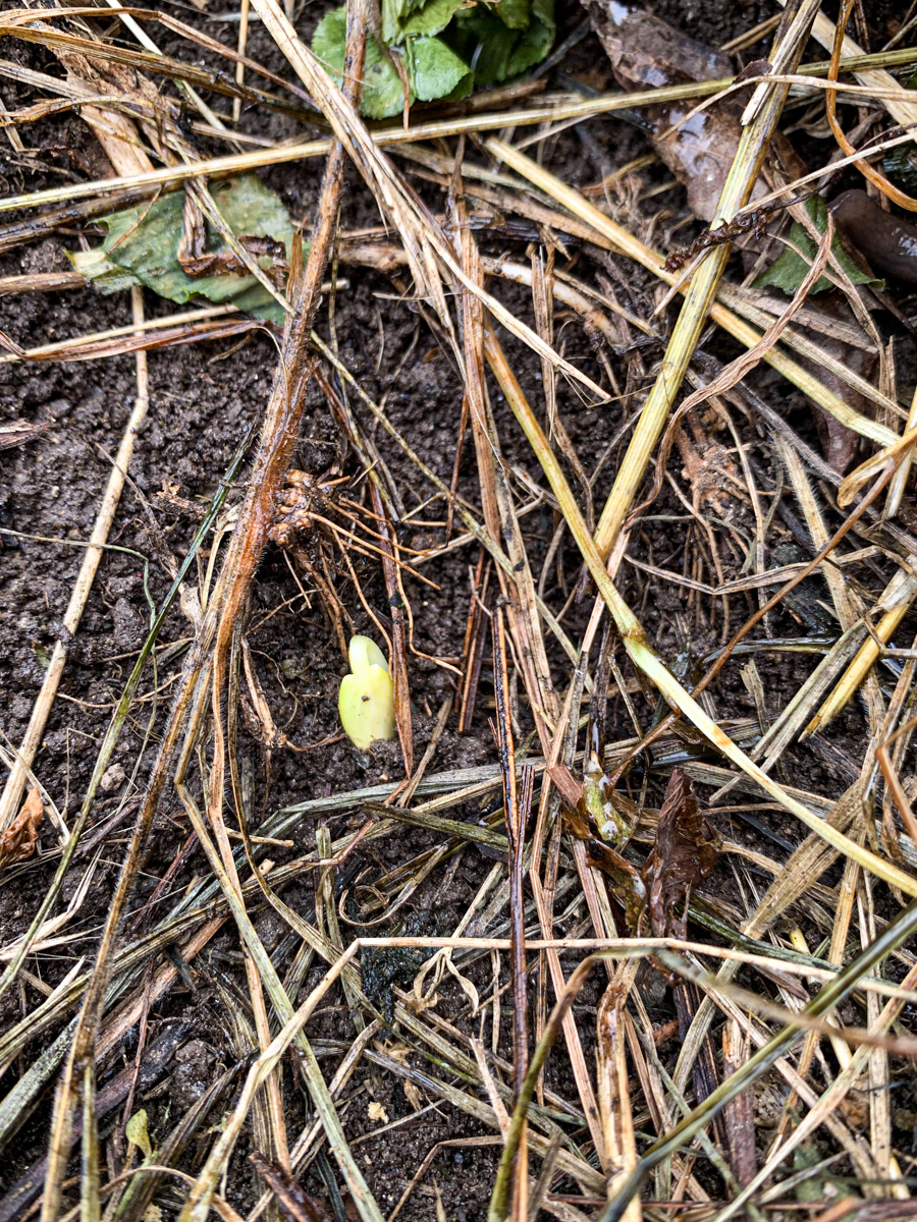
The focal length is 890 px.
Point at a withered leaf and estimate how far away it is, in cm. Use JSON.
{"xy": [678, 856], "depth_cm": 14.6}
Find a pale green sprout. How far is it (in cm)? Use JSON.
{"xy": [367, 696], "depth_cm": 15.6}
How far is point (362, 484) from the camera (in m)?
0.168
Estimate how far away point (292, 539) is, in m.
0.155
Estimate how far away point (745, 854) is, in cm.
15.0
